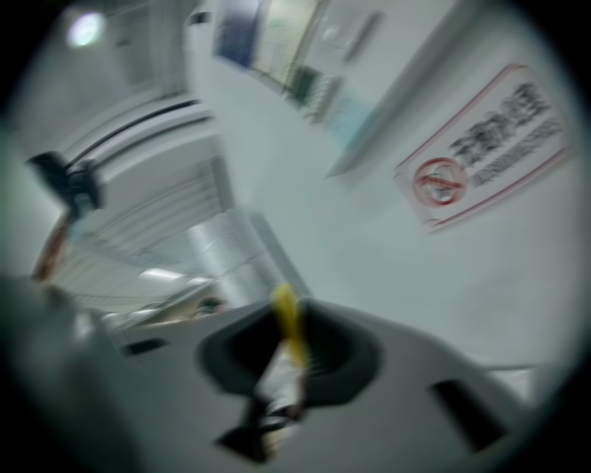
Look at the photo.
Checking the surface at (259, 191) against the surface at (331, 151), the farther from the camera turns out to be the surface at (259, 191).
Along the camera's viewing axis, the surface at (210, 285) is 516.6 centimeters out.
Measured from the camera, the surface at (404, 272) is 23.5 centimeters away.
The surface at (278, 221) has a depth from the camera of 63.1 centimeters.
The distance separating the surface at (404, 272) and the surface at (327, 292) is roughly 36.1 centimeters.
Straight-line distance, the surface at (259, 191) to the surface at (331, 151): 52.0 centimeters.
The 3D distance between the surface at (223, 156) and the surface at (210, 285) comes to 587.4 centimeters.
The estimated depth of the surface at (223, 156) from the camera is 98.2 centimeters.
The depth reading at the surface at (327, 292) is 54.4 centimeters.
